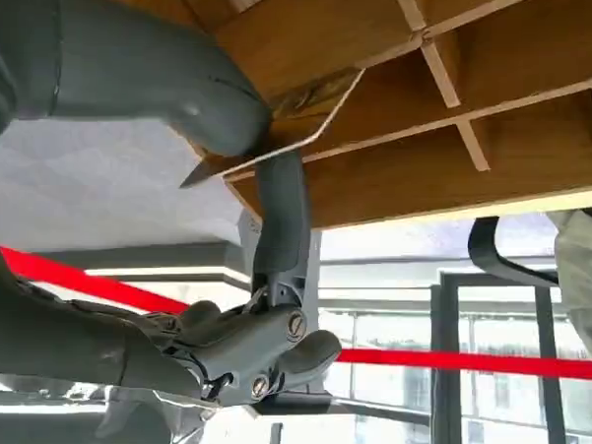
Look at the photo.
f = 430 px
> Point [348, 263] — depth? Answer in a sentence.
It's roughly 3.46 metres from the lens.
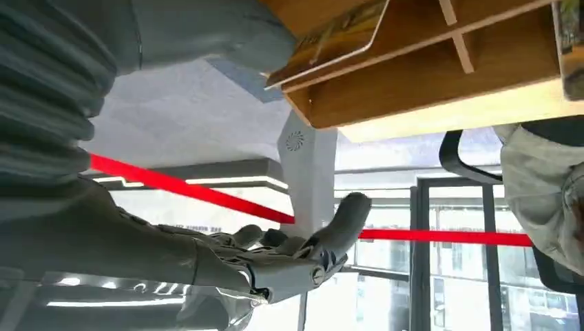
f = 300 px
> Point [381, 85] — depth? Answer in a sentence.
It's roughly 0.17 metres from the lens.
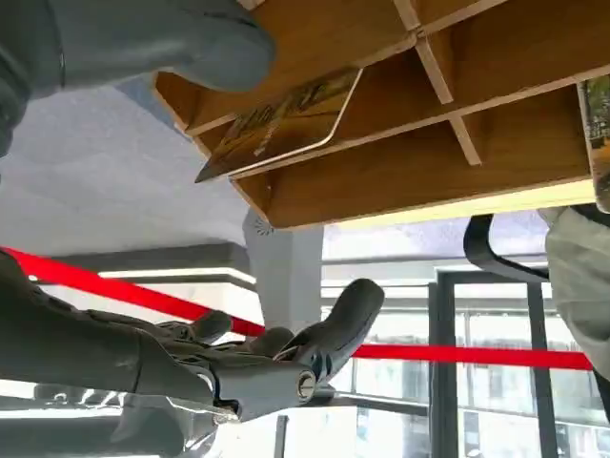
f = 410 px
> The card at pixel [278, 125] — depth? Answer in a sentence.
It's roughly 0.13 metres from the lens.
